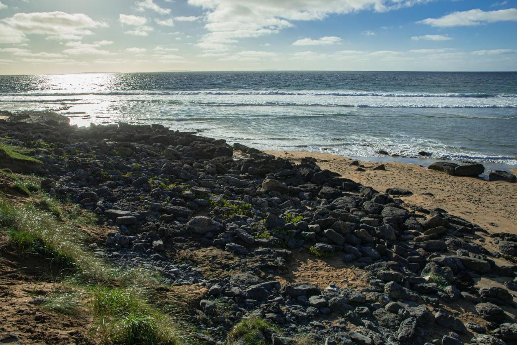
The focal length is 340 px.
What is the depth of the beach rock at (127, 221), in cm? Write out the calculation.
Edge pixels: (115, 221), (137, 220)
Actual size ≈ 39.3 cm
Apparent size = √((137 − 115)² + (221 − 220)²) = 22 px
Depth = focal length × actual size / apparent size = 340 × 39.3 / 22 = 607.4 cm
